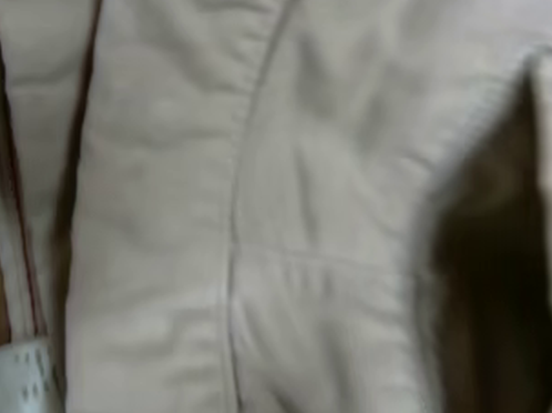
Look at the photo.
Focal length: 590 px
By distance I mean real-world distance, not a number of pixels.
The Euclidean distance from the spot at pixel (46, 339) to the spot at pixel (71, 37) measures 80 mm.
The Euclidean distance from the spot at pixel (11, 308) to the spot at pixel (71, 230) measures 26 mm.
The spot at pixel (51, 97) lies at a distance from the spot at pixel (48, 381) of about 75 mm.
The estimated depth of the spot at pixel (71, 230) from the camera is 151 mm.
